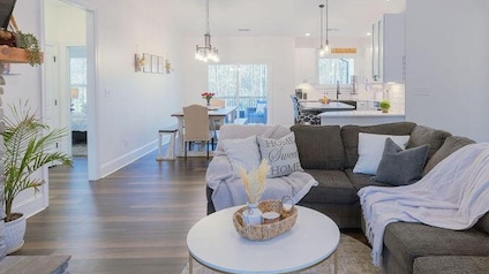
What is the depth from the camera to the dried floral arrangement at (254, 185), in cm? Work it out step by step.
Edge pixels: (266, 160), (248, 204)
Real size across the line of sight ≈ 27.4 cm
Apparent size = √((266 - 248)² + (204 - 160)²) = 48 px
Focal length ≈ 340 px
Distance = focal length × real size / apparent size = 340 × 27.4 / 48 = 194.1 cm
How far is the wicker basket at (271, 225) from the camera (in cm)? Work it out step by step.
Edge pixels: (234, 228), (298, 212)
Real size across the line of sight ≈ 35.1 cm
Apparent size = √((298 - 234)² + (228 - 212)²) = 66 px
Distance = focal length × real size / apparent size = 340 × 35.1 / 66 = 180.8 cm
